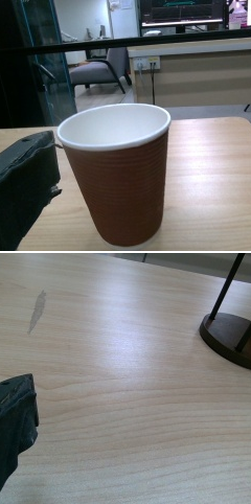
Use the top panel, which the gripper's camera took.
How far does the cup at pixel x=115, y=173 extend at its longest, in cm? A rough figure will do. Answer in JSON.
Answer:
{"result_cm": 12}
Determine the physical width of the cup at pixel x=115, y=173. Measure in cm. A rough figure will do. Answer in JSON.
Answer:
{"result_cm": 7}
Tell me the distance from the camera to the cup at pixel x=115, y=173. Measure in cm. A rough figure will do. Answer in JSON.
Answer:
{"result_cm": 15}
